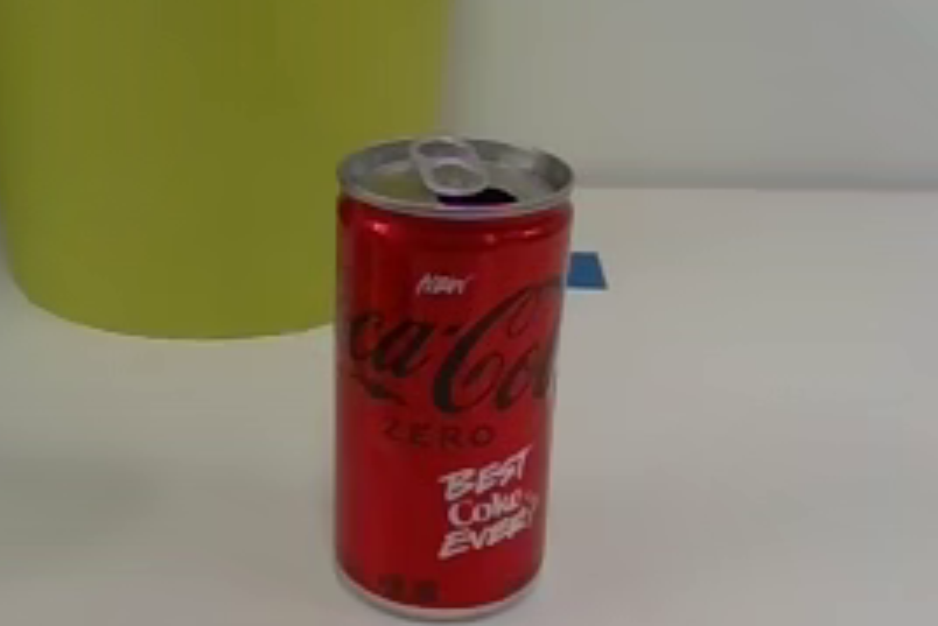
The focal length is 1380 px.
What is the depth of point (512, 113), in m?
0.61
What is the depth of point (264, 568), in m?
0.35
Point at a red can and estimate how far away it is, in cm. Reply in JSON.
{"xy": [449, 313], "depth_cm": 28.7}
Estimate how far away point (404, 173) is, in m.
0.30
